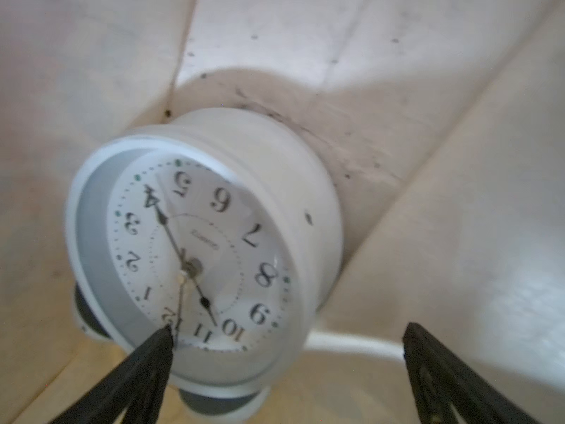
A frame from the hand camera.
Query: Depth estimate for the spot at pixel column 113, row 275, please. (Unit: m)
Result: The camera is 0.115 metres from the spot at pixel column 113, row 275.
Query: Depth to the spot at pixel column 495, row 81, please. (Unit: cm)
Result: It's about 8.3 centimetres away.
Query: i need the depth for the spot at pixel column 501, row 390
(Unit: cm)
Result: Looks like 10.7 centimetres.
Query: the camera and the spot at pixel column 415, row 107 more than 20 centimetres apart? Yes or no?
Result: no
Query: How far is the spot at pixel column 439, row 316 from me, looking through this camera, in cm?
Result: About 11.1 centimetres.
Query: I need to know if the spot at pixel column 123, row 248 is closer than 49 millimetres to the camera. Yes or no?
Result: no
